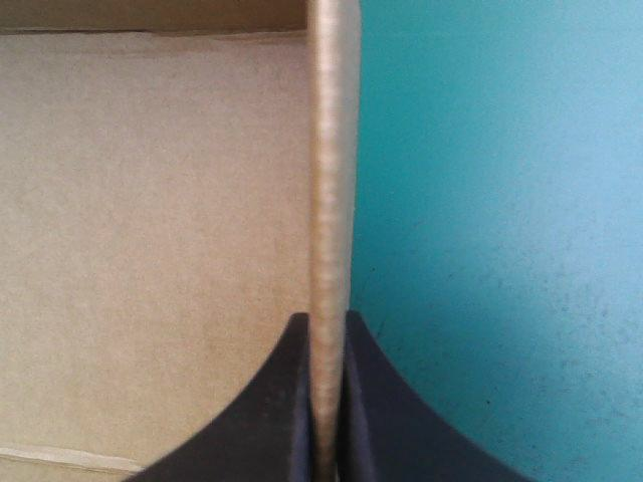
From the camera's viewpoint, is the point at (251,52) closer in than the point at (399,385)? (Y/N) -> N
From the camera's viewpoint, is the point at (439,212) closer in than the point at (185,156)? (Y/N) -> N
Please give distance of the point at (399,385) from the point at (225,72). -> The real-world distance between the point at (399,385) and the point at (225,72) is approximately 0.124 m.
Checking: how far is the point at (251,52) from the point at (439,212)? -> Measured in 3D, the distance from the point at (251,52) to the point at (439,212) is 0.216 m.
